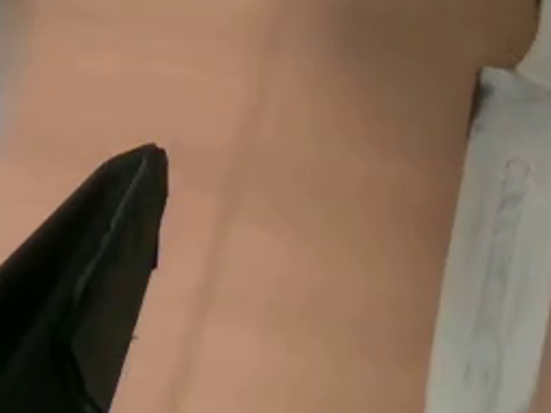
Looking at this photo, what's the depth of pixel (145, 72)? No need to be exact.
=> 351 millimeters.
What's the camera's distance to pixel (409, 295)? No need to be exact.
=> 300 millimeters.
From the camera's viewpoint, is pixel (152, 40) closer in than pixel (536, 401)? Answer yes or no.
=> No.
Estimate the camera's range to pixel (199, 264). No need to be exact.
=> 323 millimeters.
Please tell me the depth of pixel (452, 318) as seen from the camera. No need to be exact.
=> 286 millimeters.
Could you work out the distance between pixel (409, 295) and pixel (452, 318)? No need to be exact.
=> 22 millimeters.
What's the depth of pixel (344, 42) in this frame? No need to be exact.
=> 334 millimeters.
